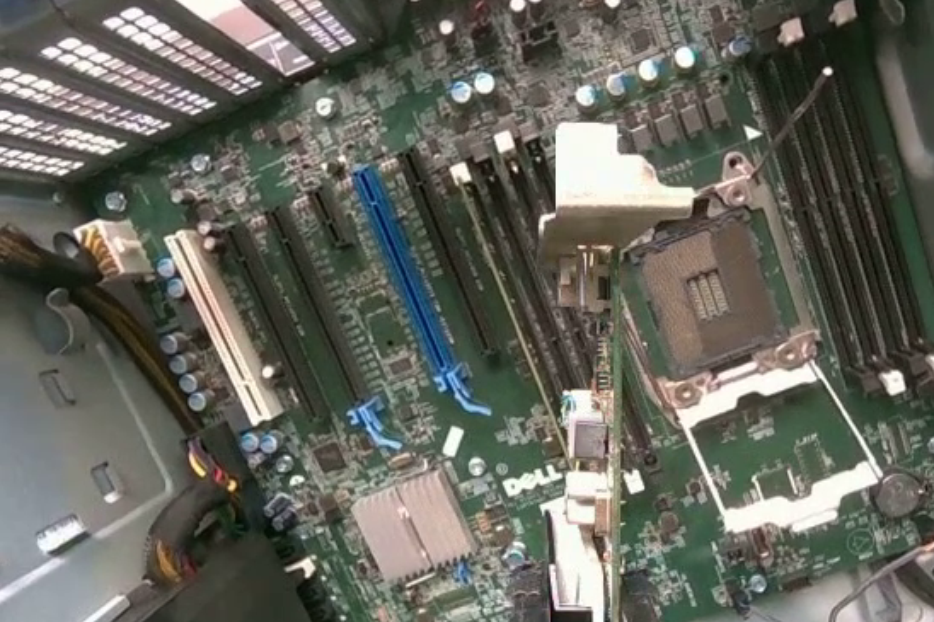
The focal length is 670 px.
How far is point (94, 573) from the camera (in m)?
0.228
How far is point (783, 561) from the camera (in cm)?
30.9
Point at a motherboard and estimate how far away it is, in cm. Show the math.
Position in the image: (362, 311)
Edges: (190, 399), (911, 212)
Span in the image = √((911 − 190)² + (399 − 212)²) = 745 px
True span ≈ 31.9 cm
Depth = focal length × true span / span in the image = 670 × 31.9 / 745 = 28.7 cm
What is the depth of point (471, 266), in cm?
28.5
